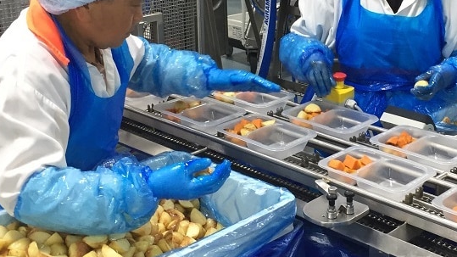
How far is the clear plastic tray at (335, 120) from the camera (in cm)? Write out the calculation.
Endpoints: (284, 109), (364, 133)
Actual size ≈ 23.6 cm
Size in pixels = sqrt((364 - 284)^2 + (133 - 109)^2) = 84 px
Focal length ≈ 610 px
Depth = focal length * actual size / size in pixels = 610 * 23.6 / 84 = 171.4 cm
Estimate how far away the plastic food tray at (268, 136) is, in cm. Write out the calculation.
Endpoints: (225, 123), (304, 148)
Actual size ≈ 21.8 cm
Size in pixels = sqrt((304 - 225)^2 + (148 - 123)^2) = 83 px
Depth = focal length * actual size / size in pixels = 610 * 21.8 / 83 = 160.2 cm
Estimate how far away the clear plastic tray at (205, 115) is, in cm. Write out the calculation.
Endpoints: (153, 107), (246, 113)
Actual size ≈ 27.4 cm
Size in pixels = sqrt((246 - 153)^2 + (113 - 107)^2) = 93 px
Depth = focal length * actual size / size in pixels = 610 * 27.4 / 93 = 179.7 cm
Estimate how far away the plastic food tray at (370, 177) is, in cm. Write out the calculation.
Endpoints: (325, 158), (421, 187)
Actual size ≈ 22.9 cm
Size in pixels = sqrt((421 - 325)^2 + (187 - 158)^2) = 100 px
Depth = focal length * actual size / size in pixels = 610 * 22.9 / 100 = 139.7 cm
